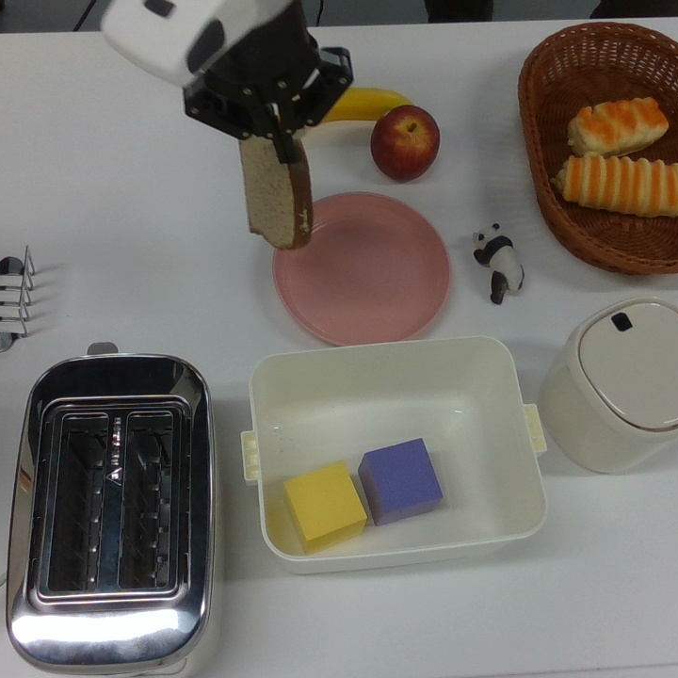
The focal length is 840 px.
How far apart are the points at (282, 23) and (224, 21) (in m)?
0.053
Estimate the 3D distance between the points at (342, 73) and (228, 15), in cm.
13.5
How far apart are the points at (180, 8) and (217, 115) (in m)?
0.146
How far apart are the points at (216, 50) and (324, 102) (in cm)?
14.1
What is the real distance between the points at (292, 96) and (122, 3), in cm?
15.0
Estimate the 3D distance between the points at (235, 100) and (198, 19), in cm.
13.7
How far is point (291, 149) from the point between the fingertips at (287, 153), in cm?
2.3
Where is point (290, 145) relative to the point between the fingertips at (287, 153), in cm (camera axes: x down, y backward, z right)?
0.0, 2.6, 0.3
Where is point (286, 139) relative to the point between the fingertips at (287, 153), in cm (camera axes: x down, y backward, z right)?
-0.3, 3.3, 0.0
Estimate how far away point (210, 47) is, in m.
0.497
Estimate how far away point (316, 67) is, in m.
0.595
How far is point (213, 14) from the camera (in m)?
0.482
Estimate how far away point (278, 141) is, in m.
0.664
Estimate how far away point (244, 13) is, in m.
0.495
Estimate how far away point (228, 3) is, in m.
0.483
